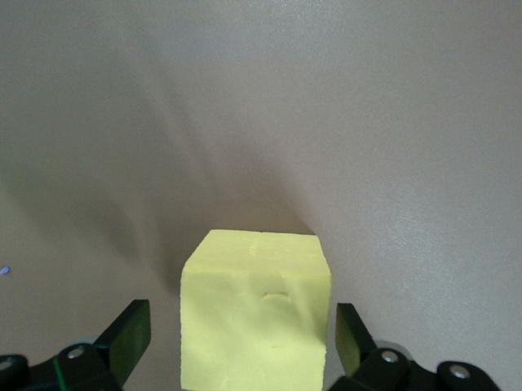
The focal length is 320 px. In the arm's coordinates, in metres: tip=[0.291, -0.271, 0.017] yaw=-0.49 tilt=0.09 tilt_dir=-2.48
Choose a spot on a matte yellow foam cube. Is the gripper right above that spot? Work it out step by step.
Matte yellow foam cube: at (256, 288)
Spot straight below the gripper: (243, 318)
Gap right in the image: about 0.009 m
Gap up in the image: about 0.031 m
Image right, in the arm's axes = (cos(yaw), sin(yaw)) = (cos(-0.49), sin(-0.49)) = (0.882, -0.471)
Image up, in the arm's axes = (-sin(yaw), cos(yaw)) = (0.471, 0.882)
Move = gap right * image right + gap up * image up = 0.009 * (0.882, -0.471) + 0.031 * (0.471, 0.882) = (0.023, 0.023) m
Target = tip + move = (0.291, -0.271) + (0.023, 0.023) = (0.314, -0.248) m
Distance to move = sqrt(0.023^2 + 0.023^2) = 0.033 m
Lined up (within 0.02 m)? 0.033 >= 0.02, so no
